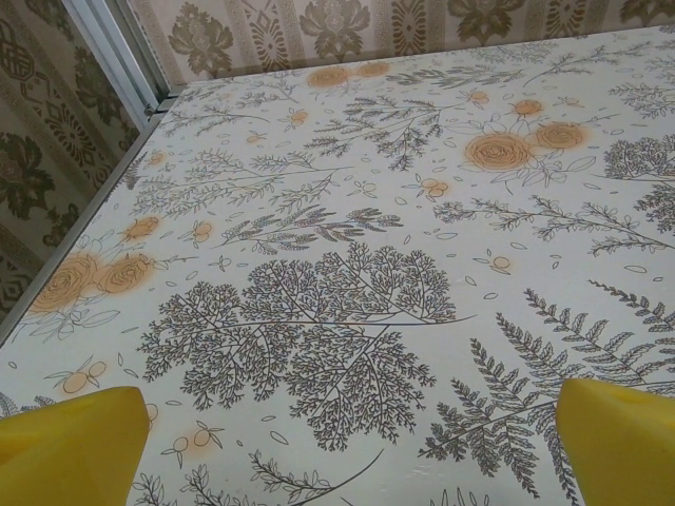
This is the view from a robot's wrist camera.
Question: Would you say pixel (585, 173) lies more than 10 centimeters from where the camera is? Return a boolean.
Answer: True

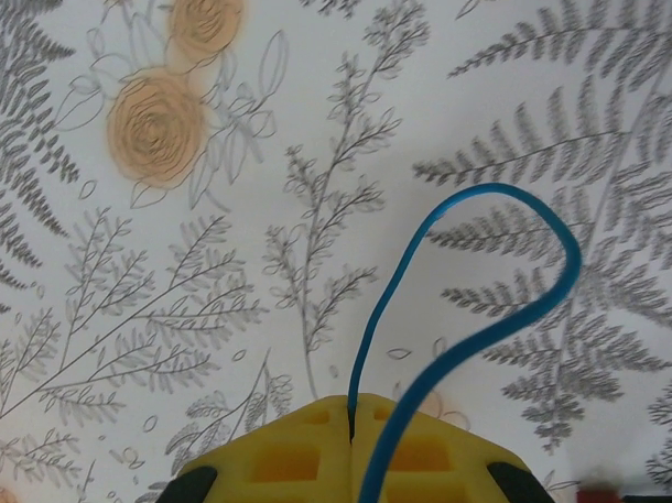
Question: Would you say pixel (524, 253) lies more than 20 centimeters from where the camera is? Return a boolean.
Answer: False

